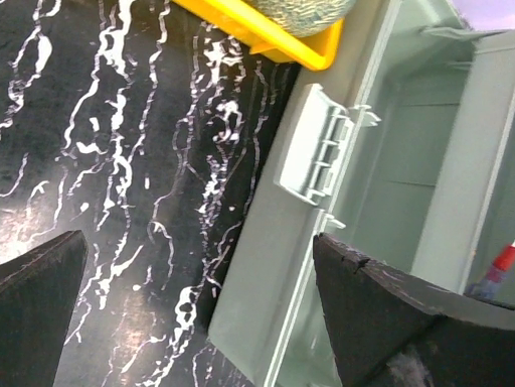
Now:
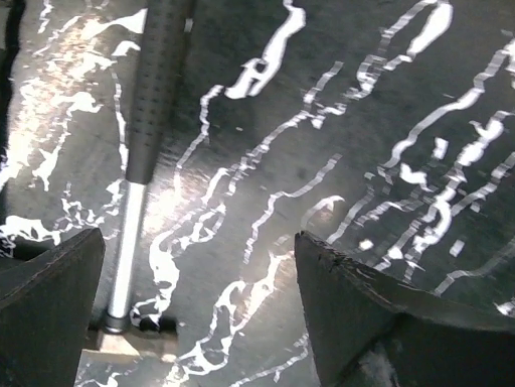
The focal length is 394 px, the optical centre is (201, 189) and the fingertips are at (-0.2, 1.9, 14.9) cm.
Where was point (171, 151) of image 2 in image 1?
out of view
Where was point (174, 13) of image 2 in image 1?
out of view
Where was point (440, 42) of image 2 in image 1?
[52, 60]
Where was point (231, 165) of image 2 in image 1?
out of view
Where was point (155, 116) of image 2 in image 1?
out of view
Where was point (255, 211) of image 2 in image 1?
out of view
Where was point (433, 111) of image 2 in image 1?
[77, 102]
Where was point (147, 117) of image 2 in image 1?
out of view
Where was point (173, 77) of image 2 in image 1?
out of view
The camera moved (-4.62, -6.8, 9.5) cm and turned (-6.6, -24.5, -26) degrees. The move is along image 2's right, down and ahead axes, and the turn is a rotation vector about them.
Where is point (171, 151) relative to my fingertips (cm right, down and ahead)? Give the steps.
In image 1: out of view, so can't triangulate
Estimated depth ≈ 20.6 cm
Right of the camera = (x - centre x) · depth / focal length = (171 - 201) · 20.6 / 394 = -1.6 cm
Down from the camera = (y - centre y) · depth / focal length = (151 - 189) · 20.6 / 394 = -2.0 cm
Offset = (right, down, depth) - fingertips = (-1.6, -2.0, 20.6) - (-0.2, 1.9, 14.9) = (-1.4, -3.9, 5.7) cm
Between the fingers? no
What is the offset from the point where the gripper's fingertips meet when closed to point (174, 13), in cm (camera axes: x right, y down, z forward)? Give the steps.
In image 1: out of view, so can't triangulate
Estimated depth ≈ 17.0 cm
Right of the camera = (x - centre x) · depth / focal length = (174 - 201) · 17.0 / 394 = -1.2 cm
Down from the camera = (y - centre y) · depth / focal length = (13 - 189) · 17.0 / 394 = -7.6 cm
Offset = (right, down, depth) - fingertips = (-1.2, -7.6, 17.0) - (-0.2, 1.9, 14.9) = (-1.0, -9.5, 2.1) cm
Between the fingers? no
